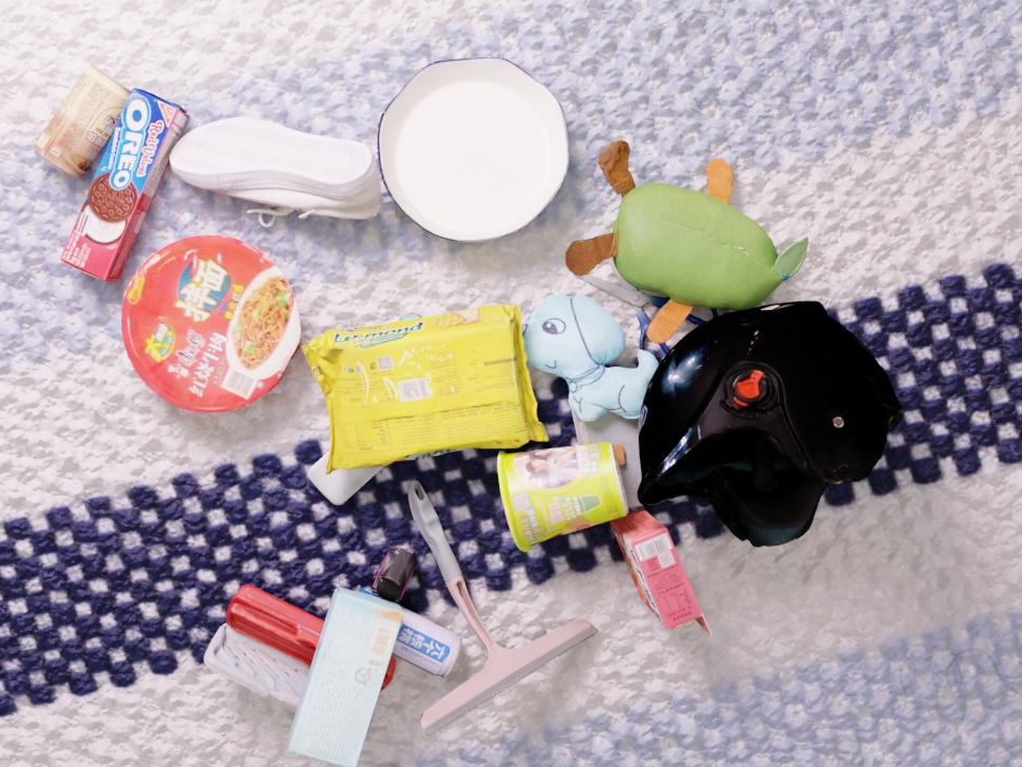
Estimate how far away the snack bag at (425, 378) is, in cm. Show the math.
Edge pixels: (325, 404), (529, 373)
Actual size across the view ≈ 22.2 cm
Size in the image = √((529 - 325)² + (404 - 373)²) = 206 px
Focal length ≈ 980 px
Distance = focal length · actual size / size in the image = 980 · 22.2 / 206 = 105.6 cm
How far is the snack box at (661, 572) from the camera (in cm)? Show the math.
Edge pixels: (632, 511), (680, 626)
Actual size across the view ≈ 13.7 cm
Size in the image = √((680 - 632)² + (626 - 511)²) = 125 px
Distance = focal length · actual size / size in the image = 980 · 13.7 / 125 = 107.4 cm
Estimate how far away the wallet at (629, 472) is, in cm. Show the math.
Edge pixels: (630, 420), (630, 511)
Actual size across the view ≈ 10.3 cm
Size in the image = 511 - 420 = 91 px
Distance = focal length · actual size / size in the image = 980 · 10.3 / 91 = 110.9 cm
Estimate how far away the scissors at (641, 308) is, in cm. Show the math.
Edge pixels: (577, 276), (705, 321)
Actual size across the view ≈ 15.3 cm
Size in the image = √((705 - 577)² + (321 - 276)²) = 136 px
Distance = focal length · actual size / size in the image = 980 · 15.3 / 136 = 110.2 cm
